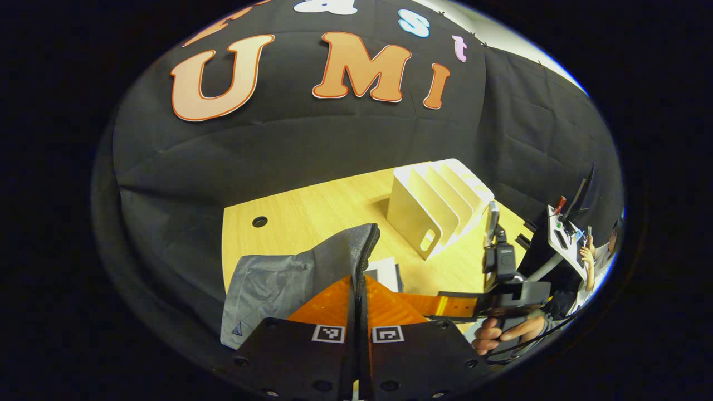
Operator: Let me know the depth of the grey schoolbag at (278, 278).
Robot: Approximately 355 mm
Operator: Give the depth of the point at (389, 79) relative to the camera.
Robot: Approximately 516 mm
Operator: What is the distance between the camera and the white bookshelf at (440, 206)?
Robot: Approximately 460 mm
Operator: What distance separates the point at (479, 214) from the camera?
Robot: Approximately 492 mm
